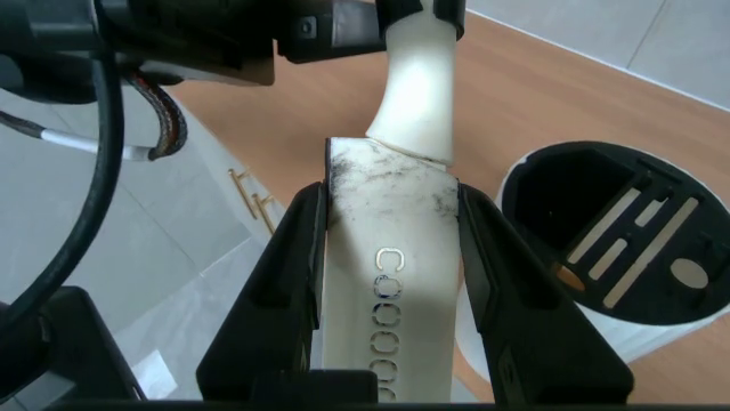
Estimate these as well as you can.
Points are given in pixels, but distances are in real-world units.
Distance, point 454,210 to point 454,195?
0.6 cm
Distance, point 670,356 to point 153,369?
139.4 cm
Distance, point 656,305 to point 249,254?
130.7 cm
